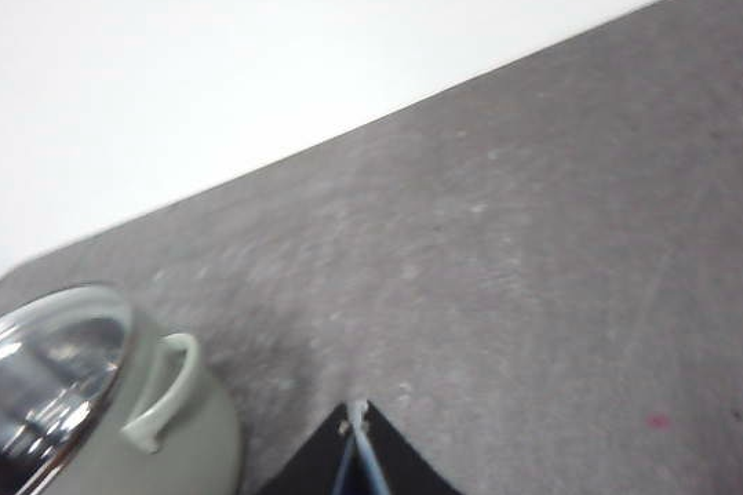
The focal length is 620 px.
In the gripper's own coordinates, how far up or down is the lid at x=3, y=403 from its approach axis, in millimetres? Down 171 millimetres.
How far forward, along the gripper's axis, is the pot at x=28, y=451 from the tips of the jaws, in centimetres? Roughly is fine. Roughly 29 centimetres.
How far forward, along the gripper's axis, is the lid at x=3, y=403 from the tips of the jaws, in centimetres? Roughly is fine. Roughly 29 centimetres.
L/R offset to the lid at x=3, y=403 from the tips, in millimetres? Left 264 millimetres.
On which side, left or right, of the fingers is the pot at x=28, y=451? Left.
